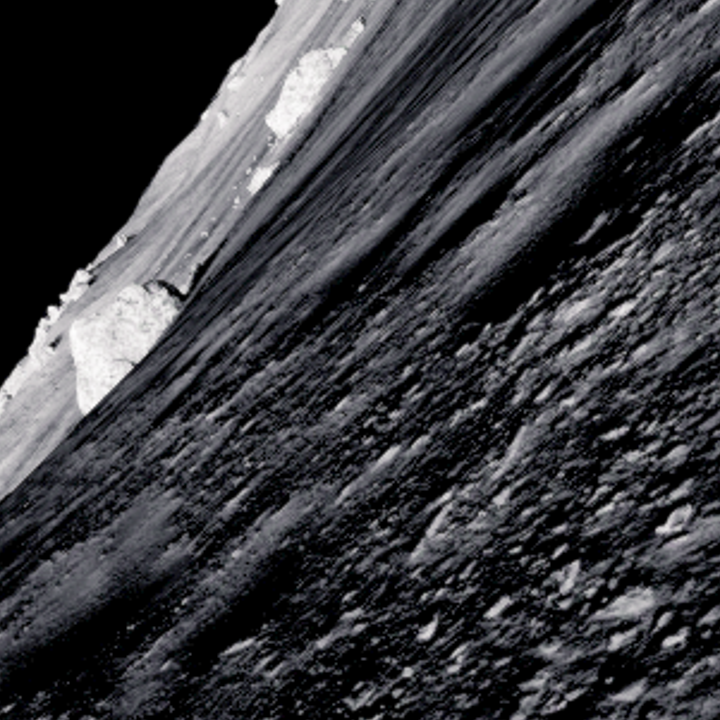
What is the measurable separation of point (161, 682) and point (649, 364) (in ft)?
4.92

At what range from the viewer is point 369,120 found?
13.5 m

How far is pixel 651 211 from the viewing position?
2128mm

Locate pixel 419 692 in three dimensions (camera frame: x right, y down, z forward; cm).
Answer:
(9, 55, 127)

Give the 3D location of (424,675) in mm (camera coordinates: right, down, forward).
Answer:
(101, 536, 1301)

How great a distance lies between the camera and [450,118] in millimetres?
5835

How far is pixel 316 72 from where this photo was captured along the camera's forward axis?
5214 cm

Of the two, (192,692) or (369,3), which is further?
(369,3)

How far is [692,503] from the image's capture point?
4.01ft

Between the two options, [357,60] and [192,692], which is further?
[357,60]

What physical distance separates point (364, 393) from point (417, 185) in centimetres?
254

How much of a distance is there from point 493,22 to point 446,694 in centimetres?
872

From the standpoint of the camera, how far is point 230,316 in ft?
23.2

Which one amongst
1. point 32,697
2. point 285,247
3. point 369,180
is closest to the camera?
point 32,697

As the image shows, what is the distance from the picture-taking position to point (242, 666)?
179cm

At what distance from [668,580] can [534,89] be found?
3.76 m

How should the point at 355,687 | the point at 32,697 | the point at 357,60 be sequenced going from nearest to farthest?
the point at 355,687 → the point at 32,697 → the point at 357,60

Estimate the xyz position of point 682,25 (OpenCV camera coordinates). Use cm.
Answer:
(110, -118, 313)

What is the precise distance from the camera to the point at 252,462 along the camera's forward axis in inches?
130

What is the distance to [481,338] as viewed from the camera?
7.72ft

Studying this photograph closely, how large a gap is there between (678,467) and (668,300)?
1.73 ft

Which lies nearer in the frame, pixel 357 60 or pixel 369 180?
pixel 369 180

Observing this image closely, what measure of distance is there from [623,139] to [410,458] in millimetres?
1308
